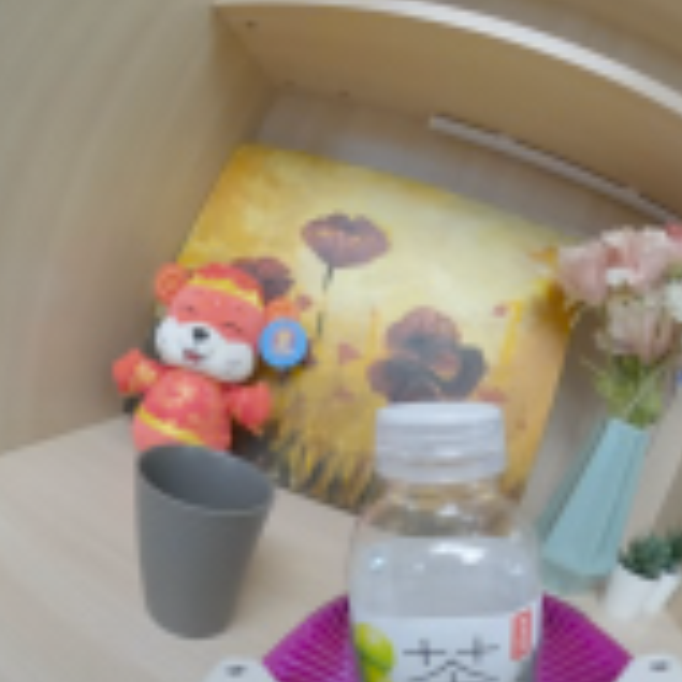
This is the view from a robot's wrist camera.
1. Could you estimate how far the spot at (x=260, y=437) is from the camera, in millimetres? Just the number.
528
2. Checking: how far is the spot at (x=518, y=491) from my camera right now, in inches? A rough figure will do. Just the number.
19
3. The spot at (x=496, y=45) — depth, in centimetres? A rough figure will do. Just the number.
36
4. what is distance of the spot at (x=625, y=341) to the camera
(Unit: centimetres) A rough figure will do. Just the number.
42
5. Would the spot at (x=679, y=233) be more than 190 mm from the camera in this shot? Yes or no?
yes
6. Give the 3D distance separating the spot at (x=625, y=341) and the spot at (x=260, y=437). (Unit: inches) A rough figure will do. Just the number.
16
